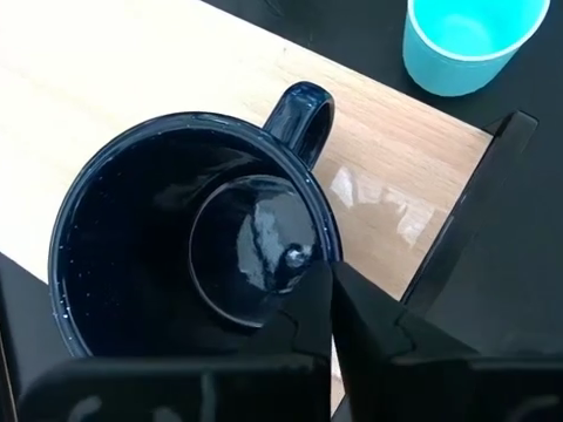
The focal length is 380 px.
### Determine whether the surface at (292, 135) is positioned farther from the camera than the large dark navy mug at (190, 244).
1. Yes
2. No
2. No

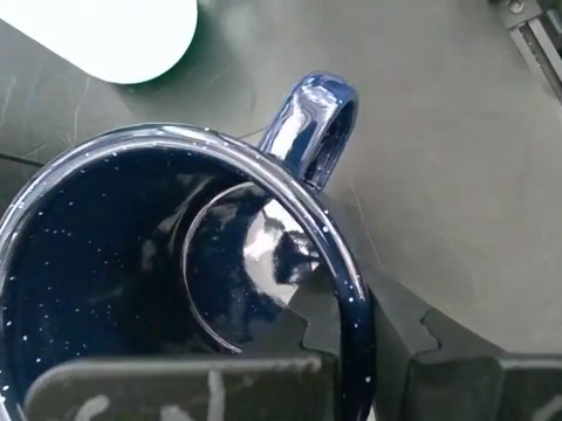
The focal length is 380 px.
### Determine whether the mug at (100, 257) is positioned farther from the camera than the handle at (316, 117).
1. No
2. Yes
2. Yes

